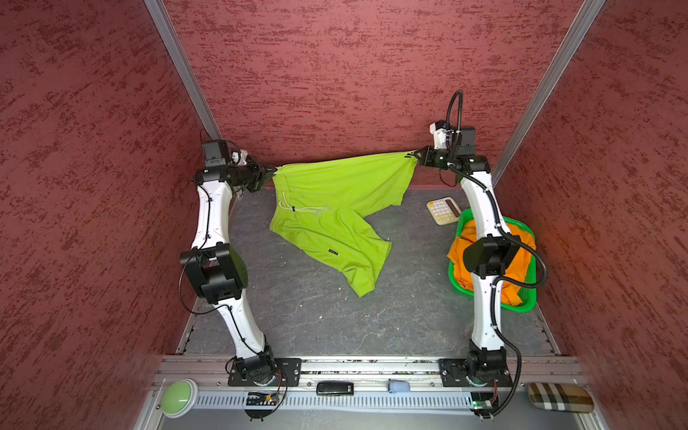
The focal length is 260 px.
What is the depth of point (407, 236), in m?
1.087
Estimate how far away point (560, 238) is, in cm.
84.9
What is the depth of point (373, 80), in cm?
88.6
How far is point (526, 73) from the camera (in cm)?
88.7
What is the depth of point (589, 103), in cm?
75.3
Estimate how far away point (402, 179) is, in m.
1.019
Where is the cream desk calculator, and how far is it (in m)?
(444, 211), 1.139 m
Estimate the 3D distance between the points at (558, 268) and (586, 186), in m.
0.276
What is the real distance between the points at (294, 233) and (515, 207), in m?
0.925
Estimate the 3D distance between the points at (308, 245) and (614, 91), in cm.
103.4
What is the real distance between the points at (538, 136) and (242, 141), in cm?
115.8
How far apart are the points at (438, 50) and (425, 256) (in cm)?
71.2
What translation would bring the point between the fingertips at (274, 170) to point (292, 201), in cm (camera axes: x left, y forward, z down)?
-2.9, 13.1, 9.9
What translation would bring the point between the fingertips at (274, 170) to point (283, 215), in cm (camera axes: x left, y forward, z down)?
1.2, 16.6, 15.4
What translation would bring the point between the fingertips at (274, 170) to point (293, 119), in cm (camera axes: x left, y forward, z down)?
-3.5, 13.1, -21.5
